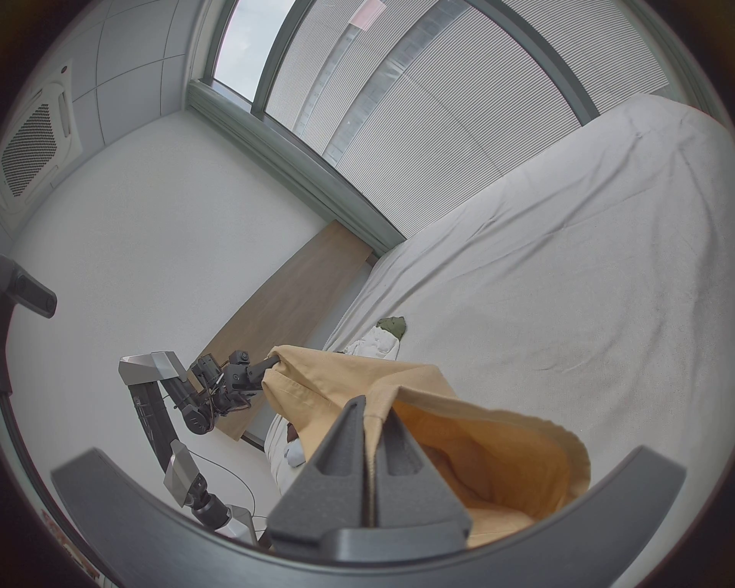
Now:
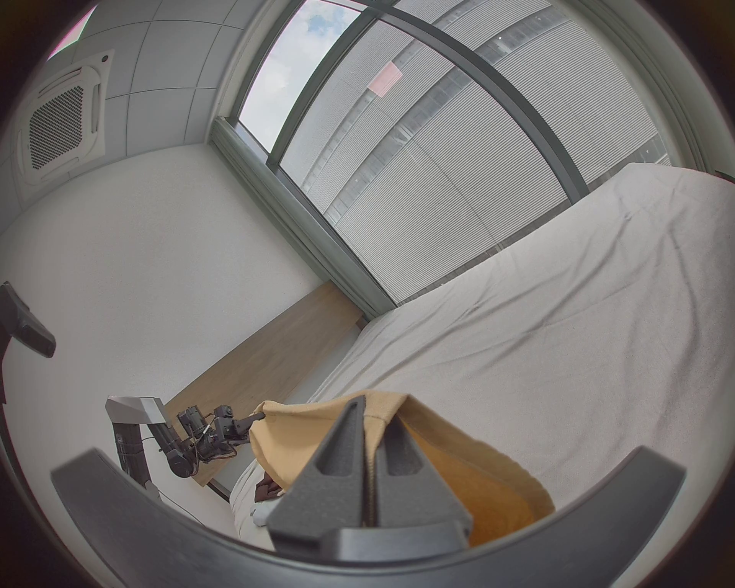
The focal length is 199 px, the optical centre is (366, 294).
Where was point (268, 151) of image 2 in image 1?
[250, 100]
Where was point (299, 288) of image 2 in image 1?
[305, 231]
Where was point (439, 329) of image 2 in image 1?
[454, 248]
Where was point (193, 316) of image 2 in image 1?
[203, 275]
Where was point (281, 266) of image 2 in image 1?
[284, 212]
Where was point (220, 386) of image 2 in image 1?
[241, 338]
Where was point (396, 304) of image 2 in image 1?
[406, 237]
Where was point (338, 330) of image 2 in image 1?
[350, 268]
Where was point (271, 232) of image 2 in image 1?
[267, 181]
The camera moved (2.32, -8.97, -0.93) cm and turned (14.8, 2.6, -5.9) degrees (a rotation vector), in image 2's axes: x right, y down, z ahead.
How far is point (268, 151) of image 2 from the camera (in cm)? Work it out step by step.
In image 1: (250, 100)
Lens distortion: too large to triangulate
Estimated depth ≈ 145.3 cm
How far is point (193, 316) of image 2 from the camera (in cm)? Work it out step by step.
In image 1: (203, 275)
Lens distortion: too large to triangulate
Estimated depth ≈ 89.7 cm
